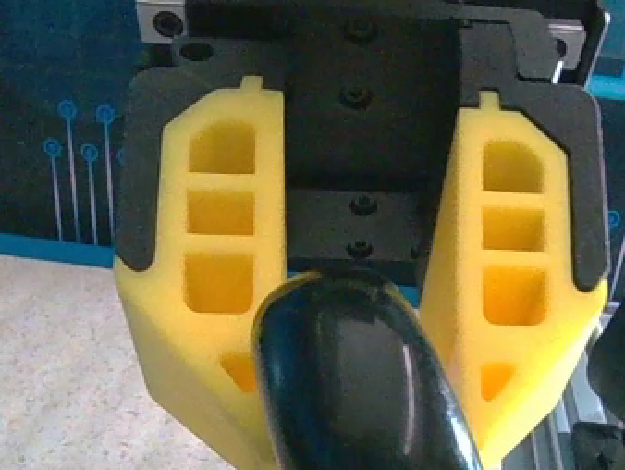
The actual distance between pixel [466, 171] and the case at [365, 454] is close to 67 millimeters.
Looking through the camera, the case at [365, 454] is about 65 millimeters away.
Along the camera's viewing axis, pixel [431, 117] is 154 millimeters out.
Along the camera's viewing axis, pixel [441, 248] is 135 millimeters out.
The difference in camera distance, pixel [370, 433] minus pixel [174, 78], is -64 millimeters.
